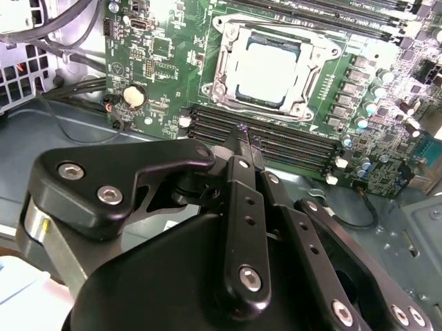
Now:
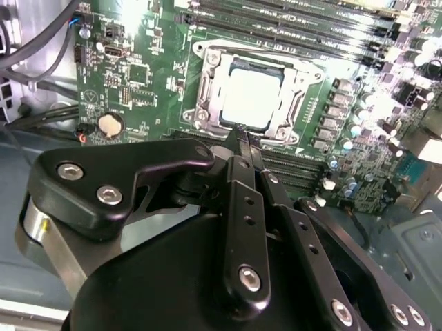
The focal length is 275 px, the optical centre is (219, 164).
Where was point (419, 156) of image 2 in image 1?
[435, 137]
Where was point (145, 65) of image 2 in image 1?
[168, 38]
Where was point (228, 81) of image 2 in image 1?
[245, 56]
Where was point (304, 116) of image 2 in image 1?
[320, 93]
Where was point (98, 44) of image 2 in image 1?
[125, 17]
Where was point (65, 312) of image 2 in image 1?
hidden
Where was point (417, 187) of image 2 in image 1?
[433, 170]
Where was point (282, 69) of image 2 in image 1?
[299, 44]
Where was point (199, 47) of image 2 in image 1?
[219, 21]
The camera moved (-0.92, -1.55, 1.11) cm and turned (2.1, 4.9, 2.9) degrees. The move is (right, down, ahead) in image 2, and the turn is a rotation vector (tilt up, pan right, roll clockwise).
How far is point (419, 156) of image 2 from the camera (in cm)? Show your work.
Match in image 1: (435, 137)
Lens distortion: small
Without the rotation = (435, 137) rotated by (-2.1, -4.9, -2.9) degrees = (397, 139)
Parallax in x = 397 - 419 = -22 px
Pixels from centre = 397 - 219 = 178 px
Depth = (focal length × move right - pixels from centre × move ahead) / parallax = (275 × (-0.92) - 178 × 1.11) / (-22) = (-253 - 197.58) / (-22) = -450.58 / (-22) = 20.5 cm
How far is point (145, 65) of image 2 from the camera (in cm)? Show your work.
Match in image 1: (168, 38)
Lens distortion: small
Without the rotation = (168, 38) rotated by (-2.1, -4.9, -2.9) degrees = (138, 51)
Parallax in y = 51 - 65 = -14 px
Pixels from centre = 51 - 164 = -113 px
Depth = (focal length × move down - pixels from centre × move ahead) / parallax = (275 × (-1.55) - (-113) × 1.11) / (-14) = (-426.25 - (-125.43)) / (-14) = -300.82 / (-14) = 21.5 cm
